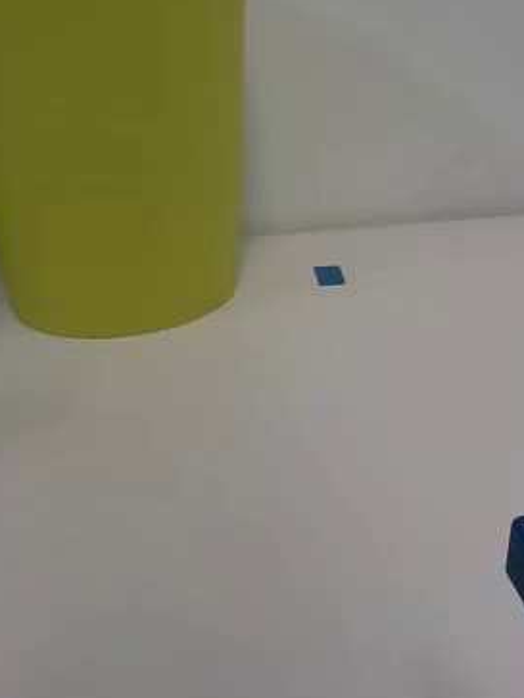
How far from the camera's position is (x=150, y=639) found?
25.3 cm

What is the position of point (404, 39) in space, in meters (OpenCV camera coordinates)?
(0.107, -0.234, 0.565)

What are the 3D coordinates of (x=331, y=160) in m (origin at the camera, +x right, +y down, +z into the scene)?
(0.055, -0.152, 0.604)

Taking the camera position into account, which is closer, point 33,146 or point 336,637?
point 336,637

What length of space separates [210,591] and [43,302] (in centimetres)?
24.9

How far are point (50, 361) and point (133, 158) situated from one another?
0.420 ft

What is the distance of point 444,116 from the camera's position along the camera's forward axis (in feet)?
1.963

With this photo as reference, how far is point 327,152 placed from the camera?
601 mm

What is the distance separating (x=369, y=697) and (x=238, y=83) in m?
0.351

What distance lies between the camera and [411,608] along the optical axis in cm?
26.2

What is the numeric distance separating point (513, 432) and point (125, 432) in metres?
0.184

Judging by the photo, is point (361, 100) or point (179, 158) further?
point (361, 100)

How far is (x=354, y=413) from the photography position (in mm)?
375

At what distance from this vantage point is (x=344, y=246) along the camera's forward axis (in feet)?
1.944

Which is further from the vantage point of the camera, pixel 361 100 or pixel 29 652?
pixel 361 100

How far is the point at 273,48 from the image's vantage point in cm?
55.6

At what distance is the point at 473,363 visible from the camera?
1.359ft

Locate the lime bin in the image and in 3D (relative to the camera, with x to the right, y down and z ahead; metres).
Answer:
[98,117], at (-0.087, -0.124, 0.395)
